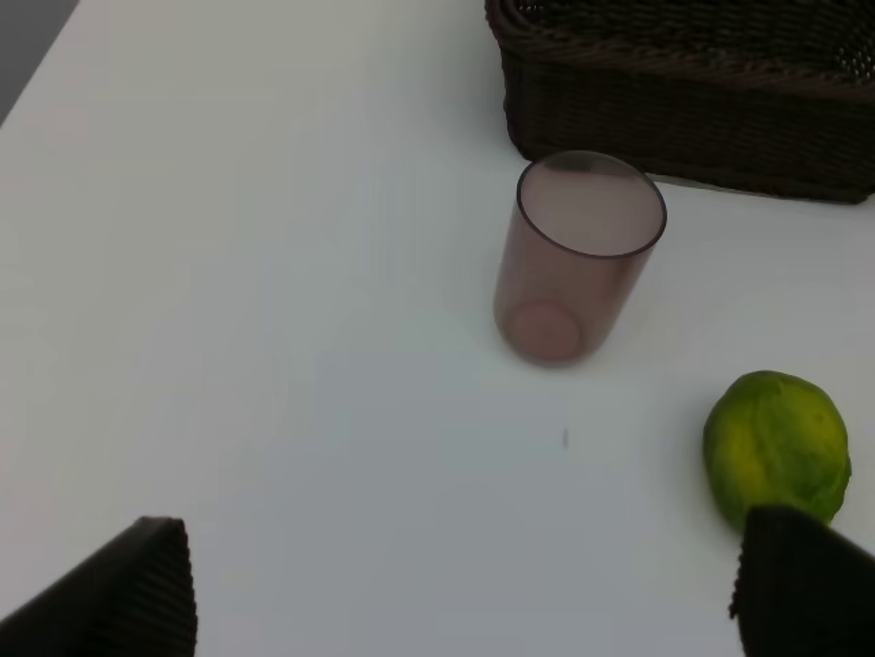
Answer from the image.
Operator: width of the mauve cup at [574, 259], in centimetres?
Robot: roughly 6.5 cm
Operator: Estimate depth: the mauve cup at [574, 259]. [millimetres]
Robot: roughly 355 mm
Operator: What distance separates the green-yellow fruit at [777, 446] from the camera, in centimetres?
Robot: roughly 36.0 cm
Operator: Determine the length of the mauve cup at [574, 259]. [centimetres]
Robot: roughly 10.9 cm
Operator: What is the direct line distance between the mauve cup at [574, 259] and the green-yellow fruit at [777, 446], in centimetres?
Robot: roughly 11.9 cm
